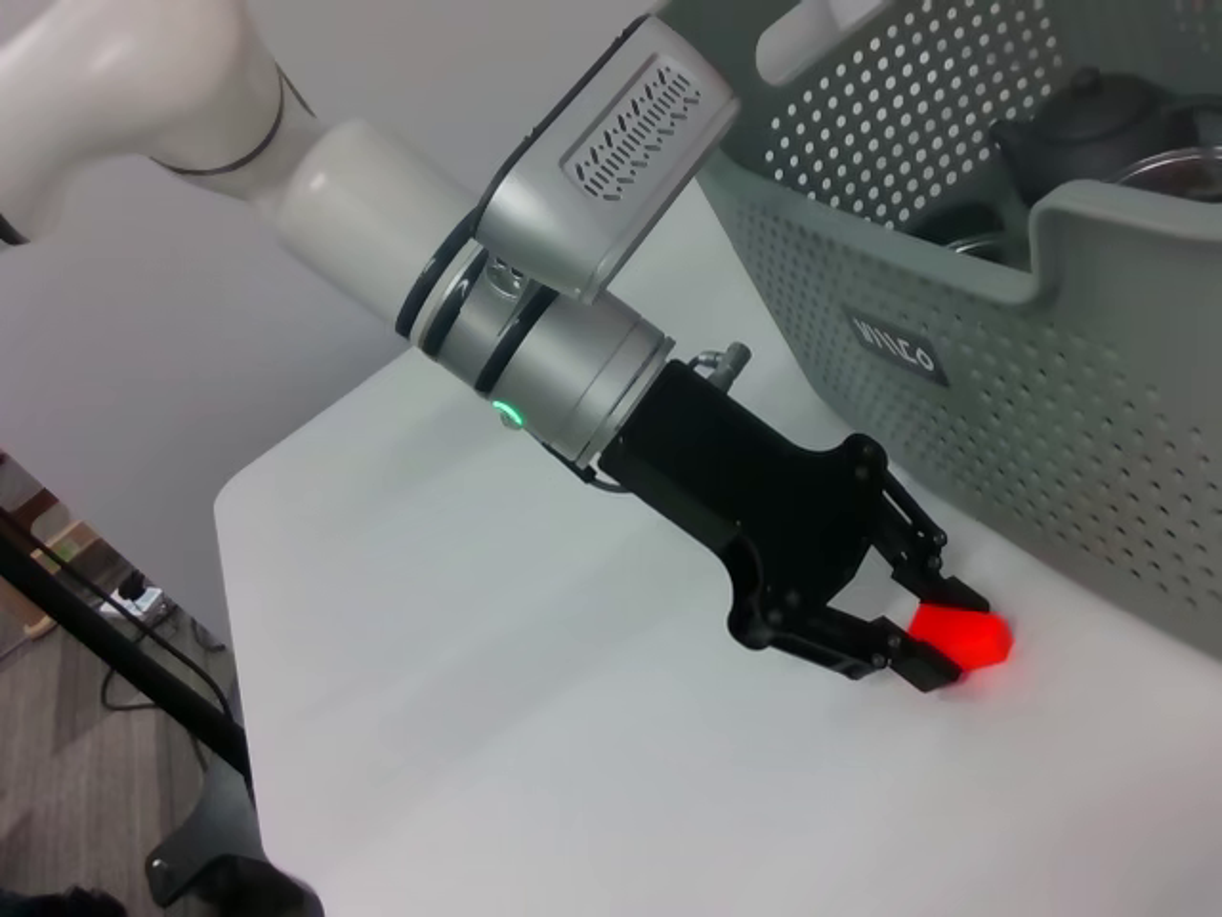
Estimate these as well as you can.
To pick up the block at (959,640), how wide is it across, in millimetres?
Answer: 20 millimetres.
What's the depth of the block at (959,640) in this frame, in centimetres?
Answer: 41 centimetres.
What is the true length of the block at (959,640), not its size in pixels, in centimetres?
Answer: 3 centimetres.
